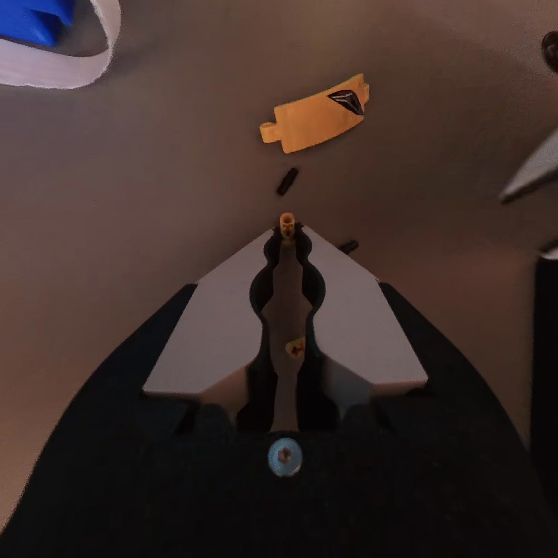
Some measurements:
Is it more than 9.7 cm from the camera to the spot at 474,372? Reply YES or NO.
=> NO
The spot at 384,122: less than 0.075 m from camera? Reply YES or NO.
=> NO
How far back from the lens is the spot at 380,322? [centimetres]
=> 8.1 cm
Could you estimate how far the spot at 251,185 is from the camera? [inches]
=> 6.0 in
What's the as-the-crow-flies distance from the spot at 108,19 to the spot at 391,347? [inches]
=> 6.1 in
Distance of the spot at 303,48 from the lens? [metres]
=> 0.157 m
